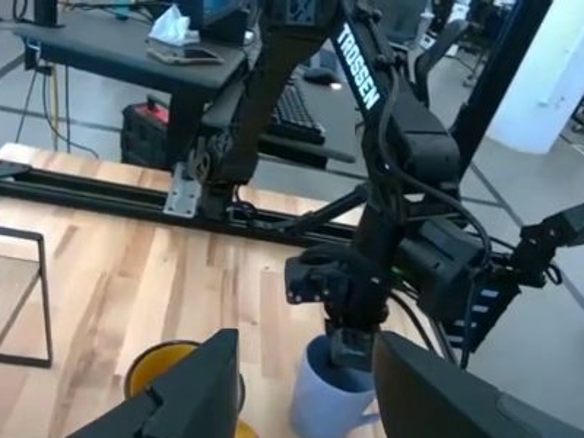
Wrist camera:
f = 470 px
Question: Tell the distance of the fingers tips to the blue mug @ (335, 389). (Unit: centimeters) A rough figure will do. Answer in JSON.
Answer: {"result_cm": 42}

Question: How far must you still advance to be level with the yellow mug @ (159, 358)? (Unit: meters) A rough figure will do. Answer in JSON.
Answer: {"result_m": 0.33}

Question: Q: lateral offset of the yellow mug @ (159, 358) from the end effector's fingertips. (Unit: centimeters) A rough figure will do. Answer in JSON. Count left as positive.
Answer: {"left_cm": 12}

